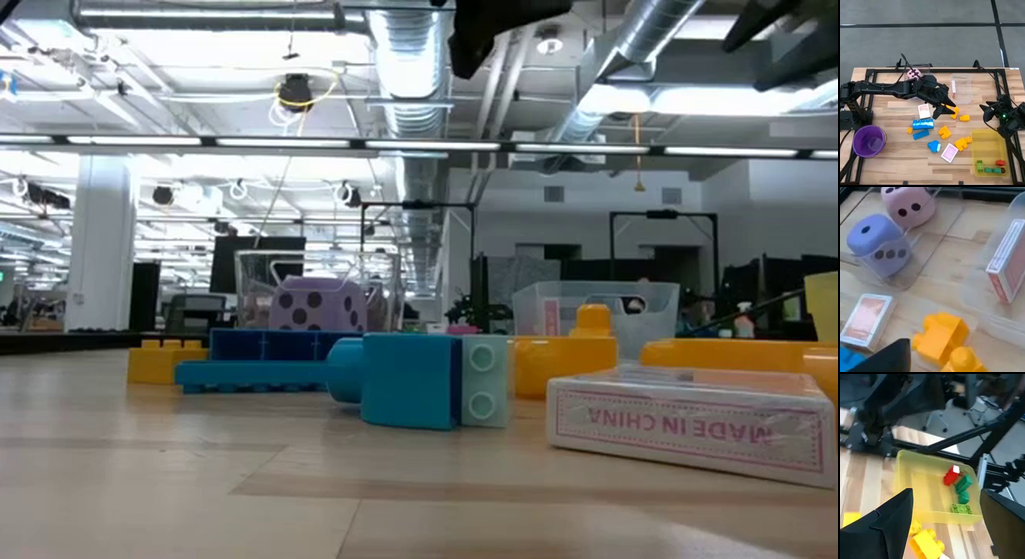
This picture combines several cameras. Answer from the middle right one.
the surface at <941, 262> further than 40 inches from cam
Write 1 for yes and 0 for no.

0

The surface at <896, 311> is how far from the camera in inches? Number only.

18.9

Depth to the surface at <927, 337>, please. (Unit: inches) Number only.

15.2

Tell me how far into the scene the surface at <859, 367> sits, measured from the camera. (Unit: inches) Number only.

3.1

